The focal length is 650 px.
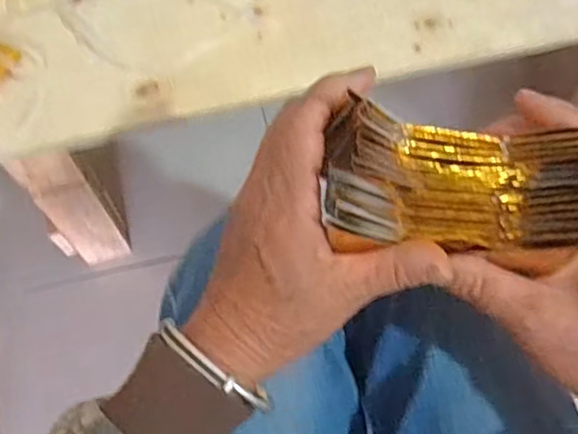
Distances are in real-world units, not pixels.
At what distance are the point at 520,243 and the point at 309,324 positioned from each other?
0.10 meters

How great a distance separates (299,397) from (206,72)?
25.6 cm

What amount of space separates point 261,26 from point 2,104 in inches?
8.15

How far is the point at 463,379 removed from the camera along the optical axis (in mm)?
375

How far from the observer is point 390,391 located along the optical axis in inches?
15.85

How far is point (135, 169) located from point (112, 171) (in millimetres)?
31

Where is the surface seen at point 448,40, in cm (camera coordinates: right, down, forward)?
(12.6, -14.0, 51.3)

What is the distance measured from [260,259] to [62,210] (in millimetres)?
492

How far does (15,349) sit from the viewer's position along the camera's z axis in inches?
32.43

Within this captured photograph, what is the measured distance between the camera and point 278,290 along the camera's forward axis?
27.8 cm

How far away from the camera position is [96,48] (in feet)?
1.66

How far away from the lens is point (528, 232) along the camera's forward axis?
27.4 centimetres

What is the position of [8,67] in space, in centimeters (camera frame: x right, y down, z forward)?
(-21.2, -11.3, 48.9)

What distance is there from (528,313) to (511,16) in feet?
1.05

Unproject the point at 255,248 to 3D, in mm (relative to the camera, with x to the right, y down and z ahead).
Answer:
(-14, 13, 277)

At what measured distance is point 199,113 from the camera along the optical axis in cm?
48.9

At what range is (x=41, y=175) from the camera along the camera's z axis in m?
0.63

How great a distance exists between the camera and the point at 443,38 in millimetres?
512
